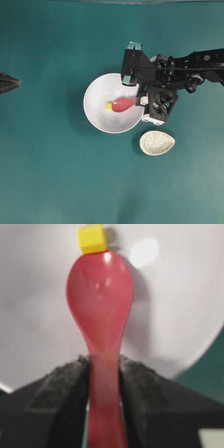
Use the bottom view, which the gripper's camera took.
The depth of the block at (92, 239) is 20.1 centimetres.
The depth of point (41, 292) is 21.8 centimetres.
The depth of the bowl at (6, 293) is 21.0 centimetres.
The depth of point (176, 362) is 17.0 centimetres.
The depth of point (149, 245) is 21.1 centimetres.
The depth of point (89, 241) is 20.2 centimetres.
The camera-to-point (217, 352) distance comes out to 22.8 centimetres.
